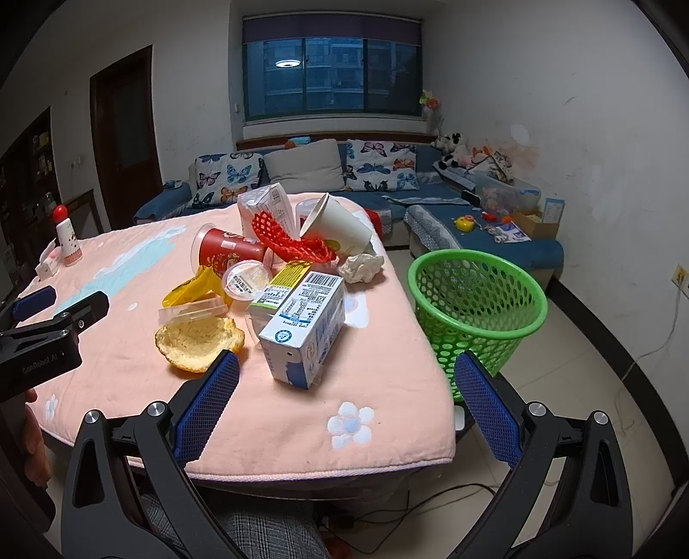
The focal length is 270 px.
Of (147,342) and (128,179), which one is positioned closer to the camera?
(147,342)

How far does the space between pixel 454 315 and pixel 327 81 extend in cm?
286.1

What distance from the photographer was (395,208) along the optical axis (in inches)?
65.57

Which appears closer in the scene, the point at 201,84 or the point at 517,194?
the point at 517,194

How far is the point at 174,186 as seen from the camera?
1647 millimetres

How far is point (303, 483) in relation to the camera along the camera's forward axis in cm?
16.9

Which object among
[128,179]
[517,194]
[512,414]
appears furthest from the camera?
[128,179]

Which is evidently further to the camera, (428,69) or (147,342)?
(428,69)

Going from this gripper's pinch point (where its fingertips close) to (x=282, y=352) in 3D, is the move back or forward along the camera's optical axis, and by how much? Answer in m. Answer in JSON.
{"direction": "forward", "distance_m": 0.081}

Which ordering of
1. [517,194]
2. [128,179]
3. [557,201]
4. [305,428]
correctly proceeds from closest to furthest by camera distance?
[305,428] < [557,201] < [517,194] < [128,179]

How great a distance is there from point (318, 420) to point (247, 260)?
241 mm

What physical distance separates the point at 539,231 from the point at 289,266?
1494mm

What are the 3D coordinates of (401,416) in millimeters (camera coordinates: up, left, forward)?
(-125, -50, 210)

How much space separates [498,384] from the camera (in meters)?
0.08

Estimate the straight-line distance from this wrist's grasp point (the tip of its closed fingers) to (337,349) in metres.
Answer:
0.15

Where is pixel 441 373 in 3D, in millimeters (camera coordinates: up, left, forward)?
(-101, -98, 250)

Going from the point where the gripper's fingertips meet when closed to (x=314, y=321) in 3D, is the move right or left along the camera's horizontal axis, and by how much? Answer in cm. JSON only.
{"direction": "left", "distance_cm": 2.9}

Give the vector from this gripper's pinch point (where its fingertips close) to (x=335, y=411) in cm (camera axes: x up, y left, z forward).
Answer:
(-8.4, 1.1, 8.6)

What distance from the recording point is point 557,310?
123.6cm

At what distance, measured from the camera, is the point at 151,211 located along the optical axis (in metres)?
1.34

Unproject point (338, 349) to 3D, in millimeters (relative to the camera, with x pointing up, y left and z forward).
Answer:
(-79, 8, 280)

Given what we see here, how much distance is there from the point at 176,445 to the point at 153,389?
0.793 feet

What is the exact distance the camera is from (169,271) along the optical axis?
42.1cm

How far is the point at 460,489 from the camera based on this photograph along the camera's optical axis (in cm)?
57.2

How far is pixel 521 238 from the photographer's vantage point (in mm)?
1212

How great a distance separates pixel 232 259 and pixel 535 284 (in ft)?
1.76

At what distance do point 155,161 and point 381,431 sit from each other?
2674 millimetres
